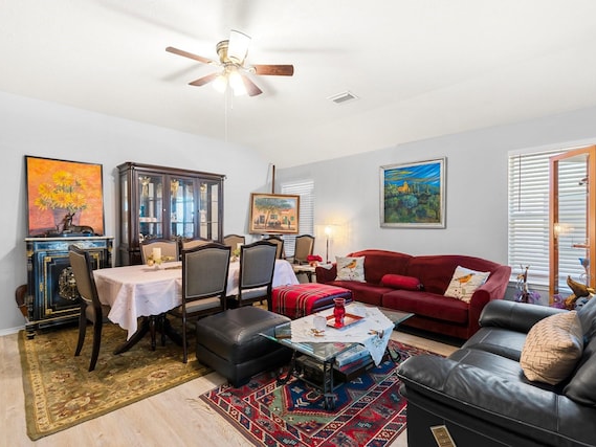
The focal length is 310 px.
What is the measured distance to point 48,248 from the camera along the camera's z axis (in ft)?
11.3

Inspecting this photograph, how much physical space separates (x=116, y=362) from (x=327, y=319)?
6.45ft

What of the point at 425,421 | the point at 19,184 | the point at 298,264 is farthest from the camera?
the point at 298,264

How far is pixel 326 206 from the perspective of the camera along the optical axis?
5.57 m

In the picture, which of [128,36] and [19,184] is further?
[19,184]

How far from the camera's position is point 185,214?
4.74 metres

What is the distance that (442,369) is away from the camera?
4.79 feet

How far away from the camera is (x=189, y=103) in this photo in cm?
387

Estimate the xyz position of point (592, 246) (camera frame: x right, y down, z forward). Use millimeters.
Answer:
(2709, 212, 2896)

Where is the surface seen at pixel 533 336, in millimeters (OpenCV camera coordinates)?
(1270, 610, 1688)

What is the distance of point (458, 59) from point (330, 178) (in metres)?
2.95

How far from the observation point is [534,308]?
8.03 ft

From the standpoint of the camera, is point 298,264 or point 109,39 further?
point 298,264

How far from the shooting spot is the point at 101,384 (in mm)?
2386

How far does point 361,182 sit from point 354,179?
155 mm

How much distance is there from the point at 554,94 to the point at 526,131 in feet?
1.64

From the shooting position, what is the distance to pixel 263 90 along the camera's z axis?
3482mm

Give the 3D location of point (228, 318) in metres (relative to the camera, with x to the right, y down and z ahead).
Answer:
(-0.61, 0.84, 2.69)

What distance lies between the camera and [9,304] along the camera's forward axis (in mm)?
3520

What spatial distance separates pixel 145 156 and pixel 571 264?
5491 millimetres

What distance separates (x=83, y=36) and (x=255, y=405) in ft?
10.3

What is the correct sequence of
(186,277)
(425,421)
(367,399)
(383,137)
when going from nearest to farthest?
(425,421)
(367,399)
(186,277)
(383,137)
